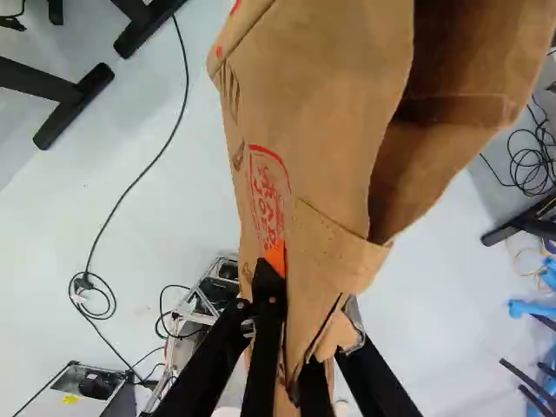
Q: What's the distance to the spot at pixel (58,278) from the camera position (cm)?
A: The depth is 125.6 cm.
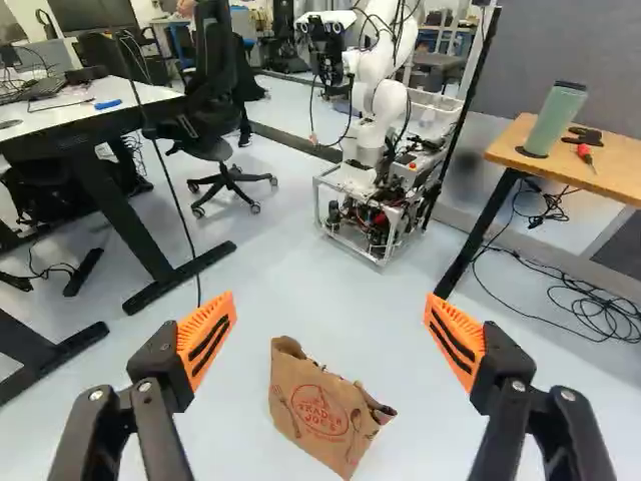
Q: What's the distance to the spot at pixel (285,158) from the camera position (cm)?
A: The depth is 234.6 cm.
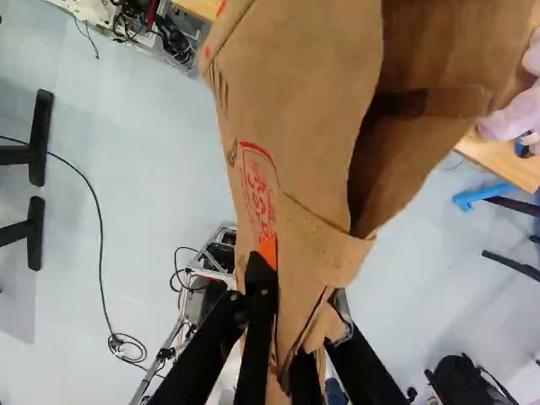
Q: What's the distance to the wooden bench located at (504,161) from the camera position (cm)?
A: The depth is 51.5 cm.
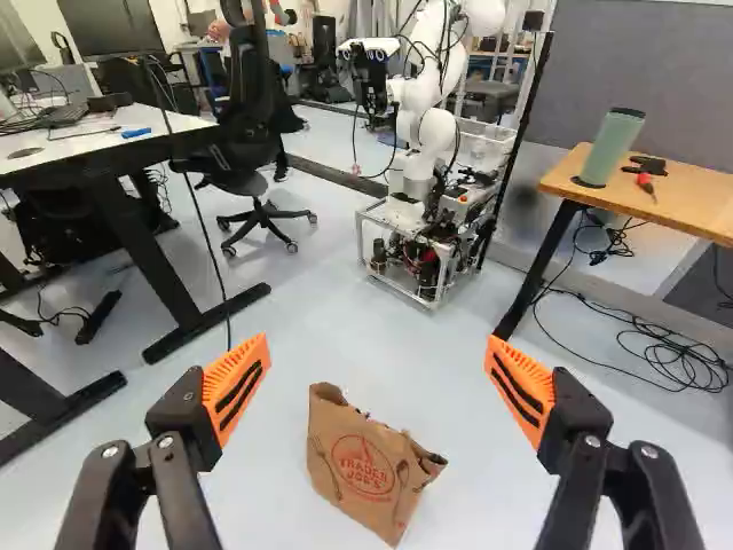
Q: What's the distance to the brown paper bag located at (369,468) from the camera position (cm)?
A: The depth is 69.8 cm.
